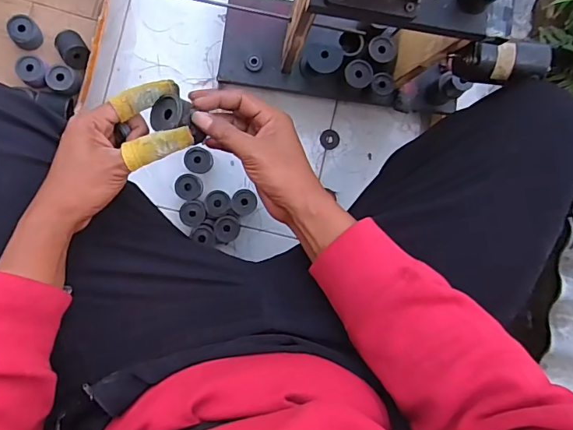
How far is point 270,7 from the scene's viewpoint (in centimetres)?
69.9

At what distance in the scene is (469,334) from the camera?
0.415 meters

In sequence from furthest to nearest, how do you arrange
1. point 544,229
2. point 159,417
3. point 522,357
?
point 544,229
point 522,357
point 159,417

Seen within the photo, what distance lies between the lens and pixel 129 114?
43.3 centimetres

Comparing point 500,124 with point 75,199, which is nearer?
point 75,199

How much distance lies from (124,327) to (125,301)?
25 mm

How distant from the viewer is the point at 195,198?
29.69 inches

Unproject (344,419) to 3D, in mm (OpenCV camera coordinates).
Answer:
(42, 150, 356)

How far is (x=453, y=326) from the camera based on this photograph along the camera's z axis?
416 mm

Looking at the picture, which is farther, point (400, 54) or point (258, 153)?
point (400, 54)

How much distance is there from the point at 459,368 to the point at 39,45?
2.533 feet

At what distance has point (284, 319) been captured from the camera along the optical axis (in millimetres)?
471

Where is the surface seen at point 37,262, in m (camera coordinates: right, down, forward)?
(-0.221, 0.040, 0.394)

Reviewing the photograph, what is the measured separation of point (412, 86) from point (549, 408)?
51.2 centimetres

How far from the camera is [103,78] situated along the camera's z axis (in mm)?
751

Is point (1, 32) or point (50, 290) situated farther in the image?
point (1, 32)

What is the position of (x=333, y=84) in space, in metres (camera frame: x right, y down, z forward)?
(0.076, -0.217, 0.733)

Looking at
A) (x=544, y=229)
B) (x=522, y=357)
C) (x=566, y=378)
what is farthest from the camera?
(x=566, y=378)

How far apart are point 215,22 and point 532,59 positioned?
50.8 centimetres

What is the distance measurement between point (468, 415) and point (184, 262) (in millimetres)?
285

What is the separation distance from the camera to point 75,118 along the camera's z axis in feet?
1.357

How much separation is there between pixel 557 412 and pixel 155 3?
0.792m

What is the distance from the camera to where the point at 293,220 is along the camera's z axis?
0.463 m
